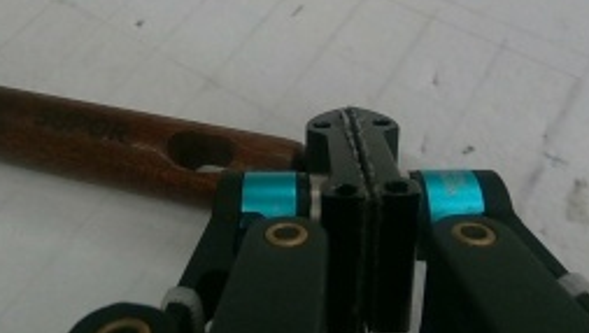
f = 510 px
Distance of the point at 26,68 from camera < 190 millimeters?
yes
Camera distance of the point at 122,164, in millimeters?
105 millimeters
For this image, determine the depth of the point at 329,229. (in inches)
3.0 inches
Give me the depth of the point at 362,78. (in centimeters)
12.6 centimeters
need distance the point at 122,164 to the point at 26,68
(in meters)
0.055 meters
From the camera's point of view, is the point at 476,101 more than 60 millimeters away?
yes
